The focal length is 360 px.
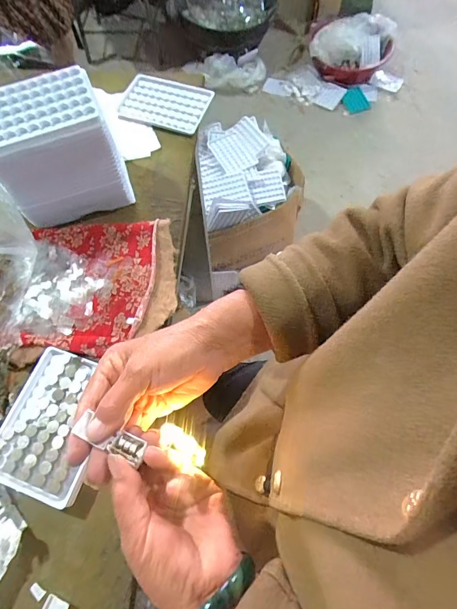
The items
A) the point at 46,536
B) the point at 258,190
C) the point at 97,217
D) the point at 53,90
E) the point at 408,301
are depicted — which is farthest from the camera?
the point at 258,190

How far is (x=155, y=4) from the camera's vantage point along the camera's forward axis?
1.526m

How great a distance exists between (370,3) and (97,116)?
1.965 meters

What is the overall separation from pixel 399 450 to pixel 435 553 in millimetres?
45

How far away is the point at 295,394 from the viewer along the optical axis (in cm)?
28.5

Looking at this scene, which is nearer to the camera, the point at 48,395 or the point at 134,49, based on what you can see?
the point at 48,395

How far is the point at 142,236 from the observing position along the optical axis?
17.15 inches

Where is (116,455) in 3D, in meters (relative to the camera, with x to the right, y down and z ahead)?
(-0.079, 0.107, 0.256)

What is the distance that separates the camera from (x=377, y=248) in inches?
12.04

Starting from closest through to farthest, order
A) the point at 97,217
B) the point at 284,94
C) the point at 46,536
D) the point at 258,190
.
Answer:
the point at 46,536
the point at 97,217
the point at 258,190
the point at 284,94

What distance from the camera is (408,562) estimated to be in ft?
0.540

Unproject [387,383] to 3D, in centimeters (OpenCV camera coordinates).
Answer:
(8.9, 4.4, 20.4)

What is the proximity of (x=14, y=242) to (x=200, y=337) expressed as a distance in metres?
0.252

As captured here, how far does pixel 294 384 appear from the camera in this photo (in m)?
0.292

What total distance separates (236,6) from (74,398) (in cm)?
172.0

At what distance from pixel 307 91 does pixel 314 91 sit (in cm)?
2.7

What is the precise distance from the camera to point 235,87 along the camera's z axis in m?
1.568

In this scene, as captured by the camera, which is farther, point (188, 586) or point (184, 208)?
point (184, 208)

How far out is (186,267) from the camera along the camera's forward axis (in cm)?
96.6

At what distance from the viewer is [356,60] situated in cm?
146.1

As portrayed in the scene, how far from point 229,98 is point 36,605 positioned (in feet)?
5.645

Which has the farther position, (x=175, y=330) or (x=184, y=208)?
(x=184, y=208)

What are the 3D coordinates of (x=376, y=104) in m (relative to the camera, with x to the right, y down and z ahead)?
(0.603, -0.818, 1.486)
